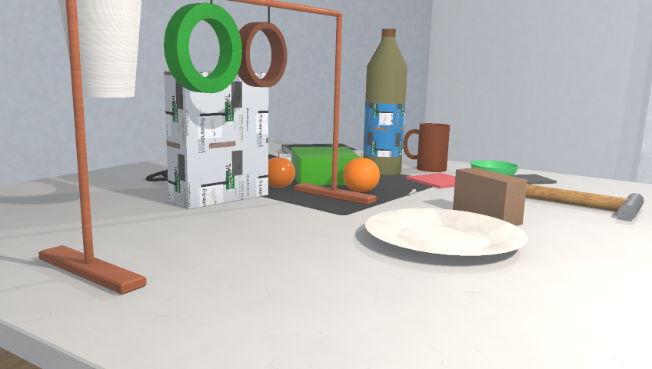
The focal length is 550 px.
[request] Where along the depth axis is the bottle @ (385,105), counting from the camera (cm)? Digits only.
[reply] 116.6
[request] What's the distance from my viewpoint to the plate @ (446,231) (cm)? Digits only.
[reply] 78.4
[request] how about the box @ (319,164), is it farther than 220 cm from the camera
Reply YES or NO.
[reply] NO
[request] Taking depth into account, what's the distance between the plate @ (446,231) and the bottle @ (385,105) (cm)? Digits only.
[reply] 45.1
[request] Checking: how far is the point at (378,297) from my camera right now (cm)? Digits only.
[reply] 56.4
